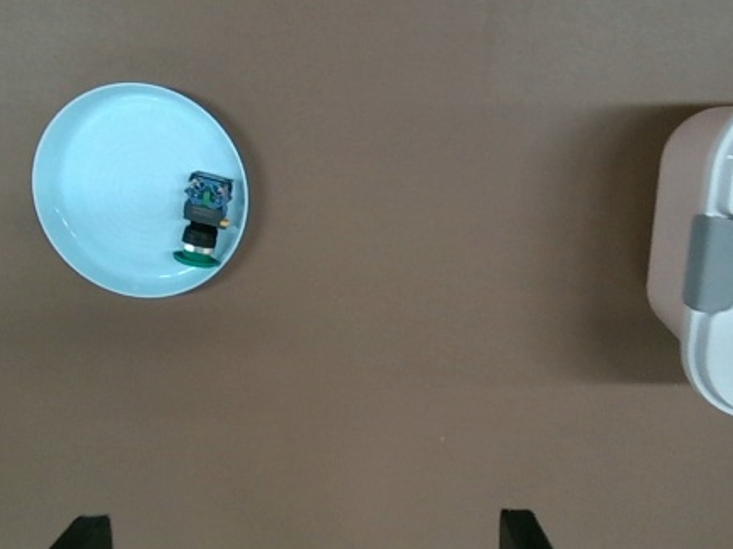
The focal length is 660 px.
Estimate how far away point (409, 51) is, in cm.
53.6
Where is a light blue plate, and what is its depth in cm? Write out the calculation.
Pixel: (119, 151)
Edge pixels: (32, 190), (245, 190)
Apparent size = 245 - 32 = 213 px
Real size ≈ 18.1 cm
Distance = focal length * real size / apparent size = 660 * 18.1 / 213 = 56.1 cm
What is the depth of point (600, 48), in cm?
53.3
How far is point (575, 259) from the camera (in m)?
0.583
